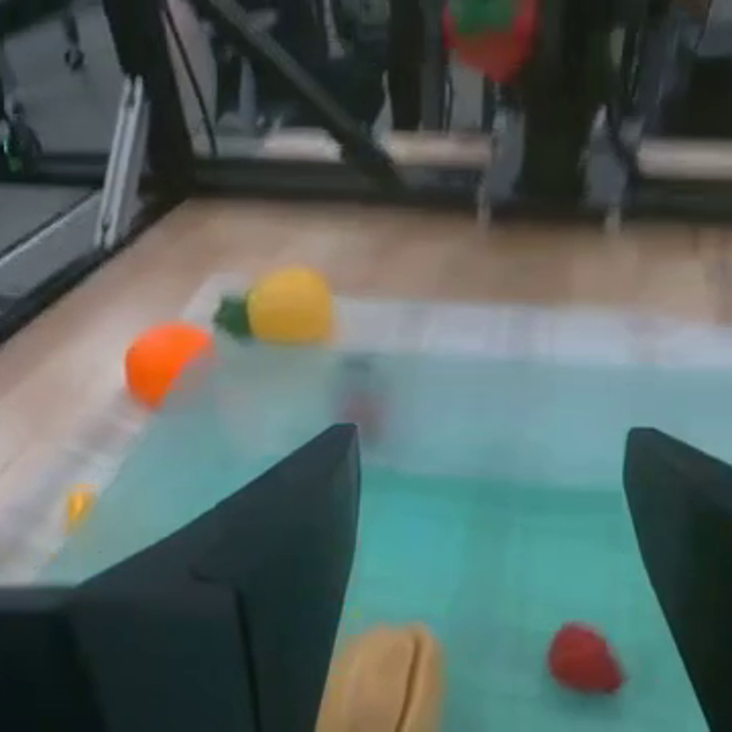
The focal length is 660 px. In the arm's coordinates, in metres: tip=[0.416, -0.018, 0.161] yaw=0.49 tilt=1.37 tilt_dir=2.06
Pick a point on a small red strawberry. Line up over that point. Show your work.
Small red strawberry: pixel (582, 661)
Spot straight below the gripper: below the image
Error right in the image ≈ 0.042 m
Error up in the image ≈ 0.056 m
Image right, in the arm's axes = (cos(yaw), sin(yaw)) = (cos(0.49), sin(0.49)) = (0.882, 0.471)
Image up, in the arm's axes = (-sin(yaw), cos(yaw)) = (-0.471, 0.882)
Move = error right * image right + error up * image up = 0.042 * (0.882, 0.471) + 0.056 * (-0.471, 0.882) = (0.011, 0.069) m
Target = tip + move = (0.416, -0.018) + (0.011, 0.069) = (0.427, 0.051) m
Distance to move = sqrt(0.011^2 + 0.069^2) = 0.070 m
Lined up to begin with (within 0.02 m)? 0.070 >= 0.02, so no
